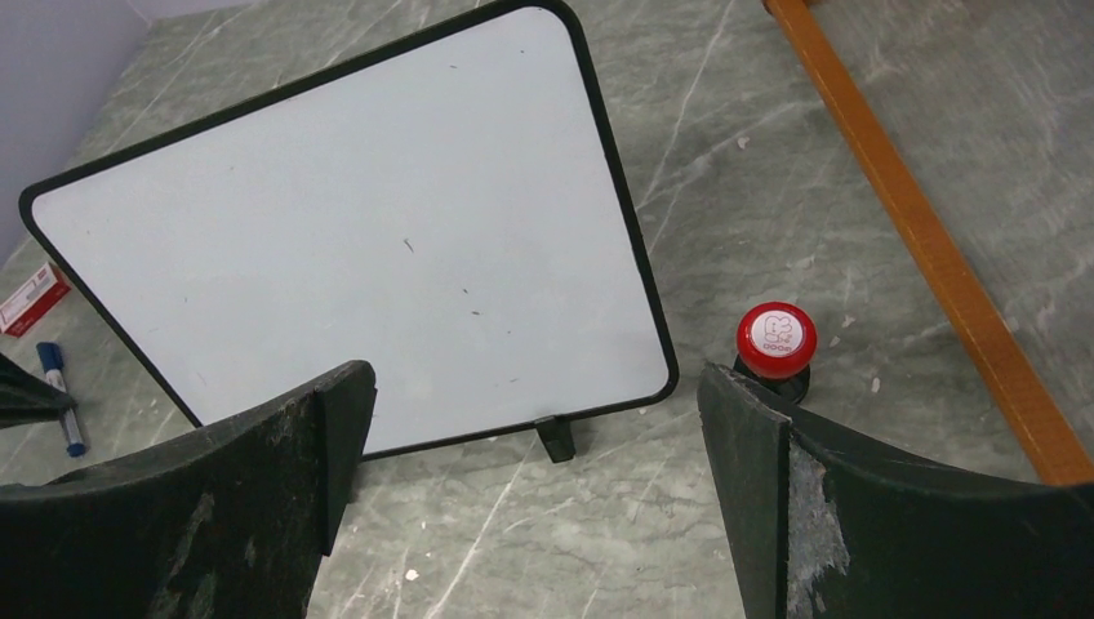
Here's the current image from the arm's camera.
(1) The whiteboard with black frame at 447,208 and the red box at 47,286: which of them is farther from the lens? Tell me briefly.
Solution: The red box is the more distant one.
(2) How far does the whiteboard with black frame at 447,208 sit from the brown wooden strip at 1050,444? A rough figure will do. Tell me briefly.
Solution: About 30 centimetres apart.
